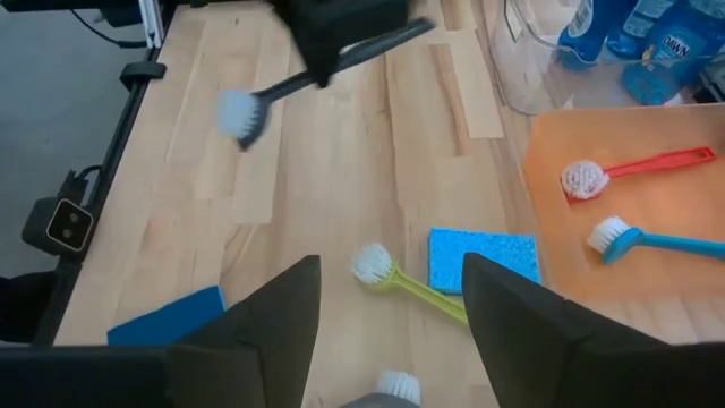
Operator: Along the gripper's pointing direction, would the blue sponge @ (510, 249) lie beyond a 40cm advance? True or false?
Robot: false
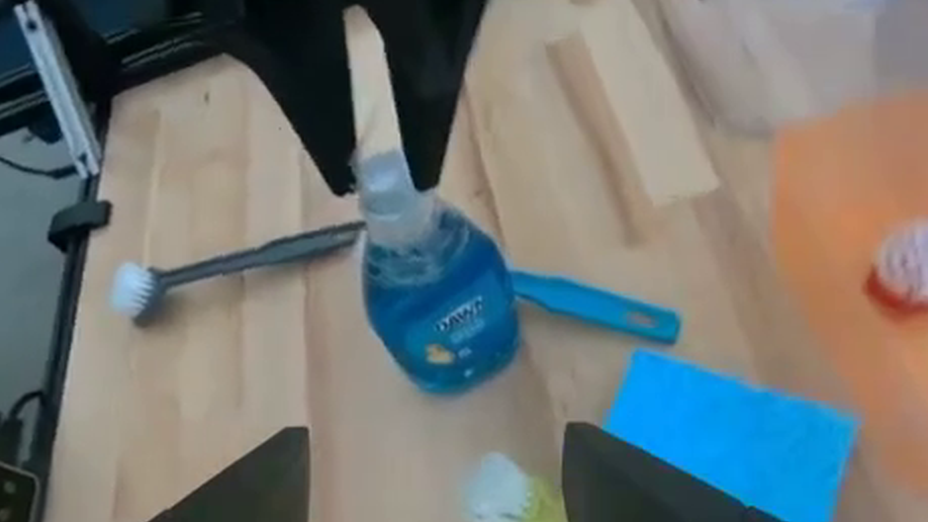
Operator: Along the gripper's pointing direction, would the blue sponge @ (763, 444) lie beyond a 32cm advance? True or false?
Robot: false
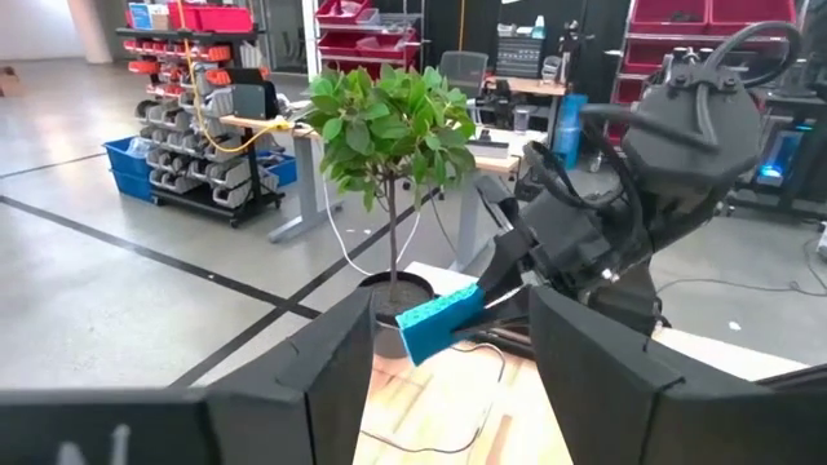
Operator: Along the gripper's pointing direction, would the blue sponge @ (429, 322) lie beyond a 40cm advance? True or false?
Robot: false
